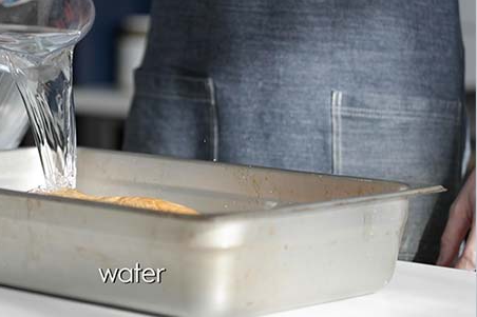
**Question:** distance camera the white container in background
A rough figure will do.
**Answer:** Approximately 10 feet

